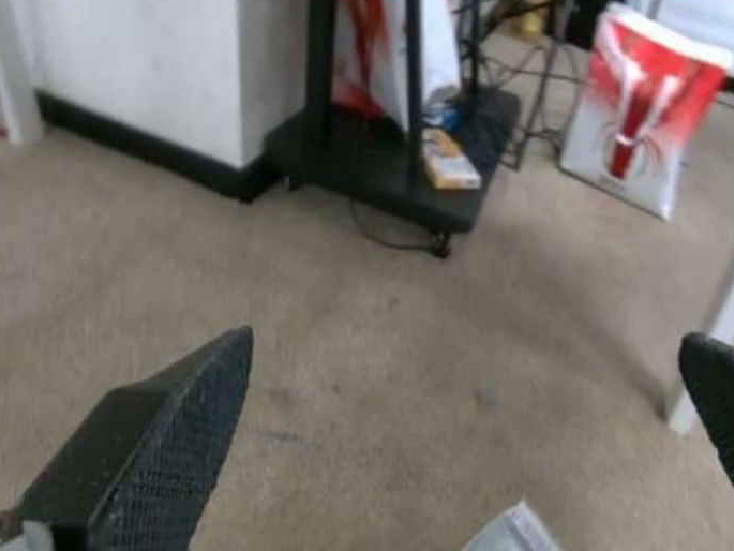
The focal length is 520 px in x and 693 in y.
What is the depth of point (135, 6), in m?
0.891
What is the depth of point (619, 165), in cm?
130.1
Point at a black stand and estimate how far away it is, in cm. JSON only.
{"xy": [344, 151], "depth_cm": 103.1}
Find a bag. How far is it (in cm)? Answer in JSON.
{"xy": [652, 85], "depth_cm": 120.7}
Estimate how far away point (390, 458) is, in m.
0.657
